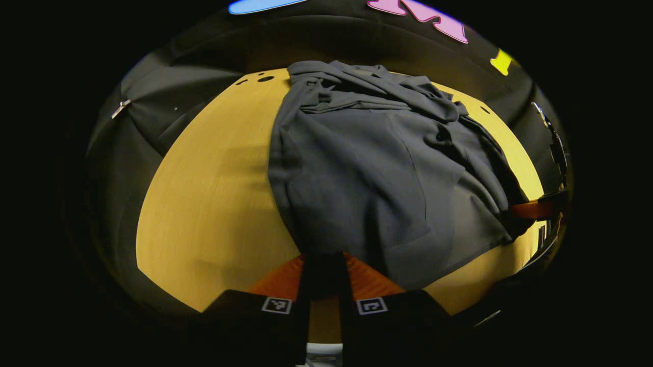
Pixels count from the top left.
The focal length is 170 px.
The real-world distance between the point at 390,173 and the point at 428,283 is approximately 142 millimetres.
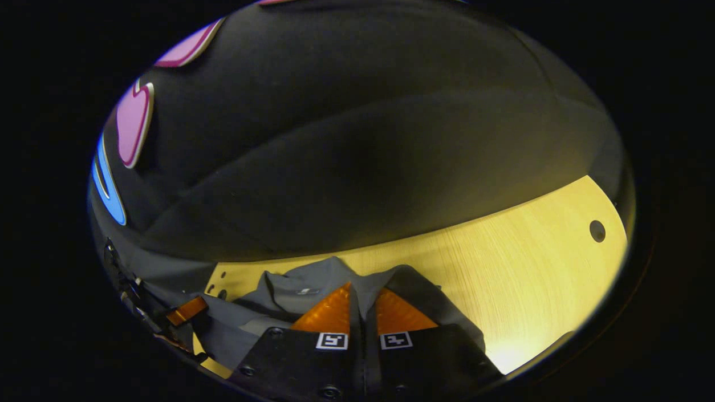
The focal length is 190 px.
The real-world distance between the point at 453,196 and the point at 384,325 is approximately 184 millimetres.
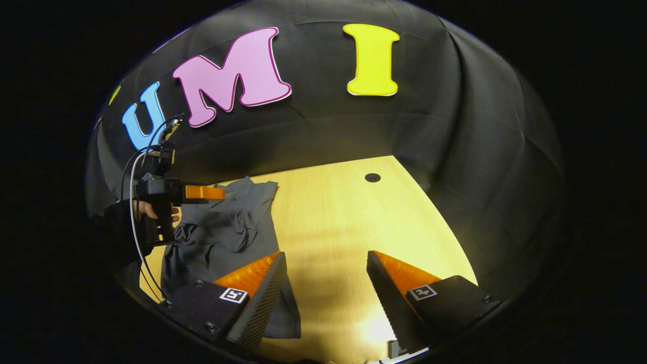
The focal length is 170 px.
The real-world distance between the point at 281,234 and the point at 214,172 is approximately 484 millimetres.
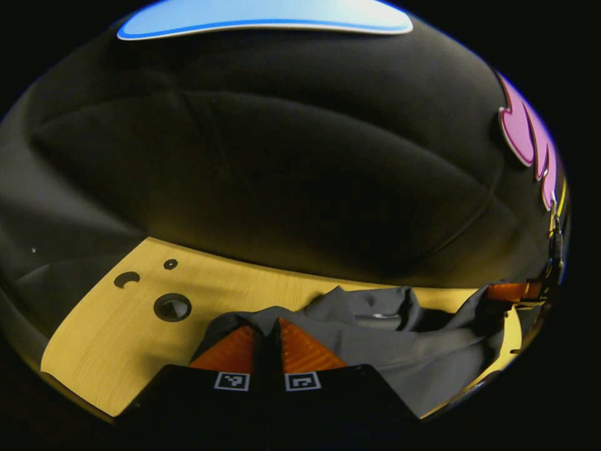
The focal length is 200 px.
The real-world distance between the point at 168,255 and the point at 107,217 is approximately 139 millimetres.
